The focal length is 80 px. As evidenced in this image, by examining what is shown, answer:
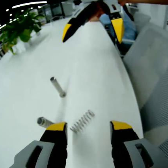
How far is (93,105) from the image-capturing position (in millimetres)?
168

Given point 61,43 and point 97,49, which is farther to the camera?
point 61,43

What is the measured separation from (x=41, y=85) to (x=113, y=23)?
0.771 feet

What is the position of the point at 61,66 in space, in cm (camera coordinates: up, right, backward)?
(5.5, -7.3, -26.0)

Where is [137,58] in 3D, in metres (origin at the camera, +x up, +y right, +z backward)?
(0.071, 0.149, -0.190)

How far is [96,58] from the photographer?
262mm

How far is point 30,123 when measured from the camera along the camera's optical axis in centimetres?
15.5

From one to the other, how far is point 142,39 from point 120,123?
8.59 inches

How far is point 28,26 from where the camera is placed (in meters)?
0.36

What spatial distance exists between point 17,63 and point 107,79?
49.0 cm

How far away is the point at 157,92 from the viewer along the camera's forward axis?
0.13m

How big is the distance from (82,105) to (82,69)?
0.11 metres

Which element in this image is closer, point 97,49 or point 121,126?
point 121,126

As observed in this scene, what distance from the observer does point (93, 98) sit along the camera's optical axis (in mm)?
178

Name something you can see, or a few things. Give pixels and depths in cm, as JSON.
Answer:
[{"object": "coiled spring", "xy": [82, 122], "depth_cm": 15.0}]

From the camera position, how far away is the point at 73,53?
0.30m

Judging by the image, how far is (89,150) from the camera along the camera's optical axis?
0.11 meters

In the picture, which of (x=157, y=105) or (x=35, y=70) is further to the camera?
(x=35, y=70)
